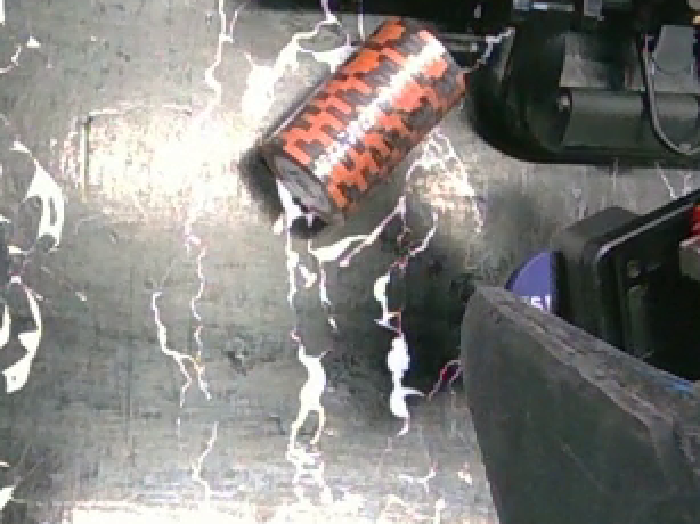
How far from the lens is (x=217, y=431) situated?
353mm

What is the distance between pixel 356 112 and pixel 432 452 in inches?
5.12

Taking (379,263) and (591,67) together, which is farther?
(591,67)

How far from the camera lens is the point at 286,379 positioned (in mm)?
362

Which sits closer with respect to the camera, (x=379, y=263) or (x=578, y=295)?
(x=578, y=295)

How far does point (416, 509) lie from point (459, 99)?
0.149 m

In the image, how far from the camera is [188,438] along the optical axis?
0.349 meters

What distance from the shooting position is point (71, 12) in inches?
13.53

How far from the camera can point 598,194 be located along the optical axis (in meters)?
0.407

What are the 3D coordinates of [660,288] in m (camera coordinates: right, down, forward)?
(0.072, 0.006, 0.250)

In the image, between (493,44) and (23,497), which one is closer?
(23,497)

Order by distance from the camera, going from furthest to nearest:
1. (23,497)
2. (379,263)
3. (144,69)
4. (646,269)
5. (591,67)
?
(591,67)
(379,263)
(144,69)
(23,497)
(646,269)

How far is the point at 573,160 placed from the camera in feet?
1.318

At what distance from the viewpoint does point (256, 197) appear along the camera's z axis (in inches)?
14.26

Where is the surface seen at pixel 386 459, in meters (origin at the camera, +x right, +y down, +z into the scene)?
(0.012, 0.071, 0.372)

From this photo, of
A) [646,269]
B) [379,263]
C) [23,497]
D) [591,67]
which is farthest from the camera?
[591,67]

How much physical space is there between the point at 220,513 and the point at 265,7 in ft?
0.610

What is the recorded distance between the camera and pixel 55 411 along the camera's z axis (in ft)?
1.098

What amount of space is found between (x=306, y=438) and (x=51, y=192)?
12.7 centimetres

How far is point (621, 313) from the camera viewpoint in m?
0.248

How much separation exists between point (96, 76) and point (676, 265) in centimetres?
20.4

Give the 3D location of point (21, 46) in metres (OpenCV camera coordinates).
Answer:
(-0.118, -0.077, 0.337)
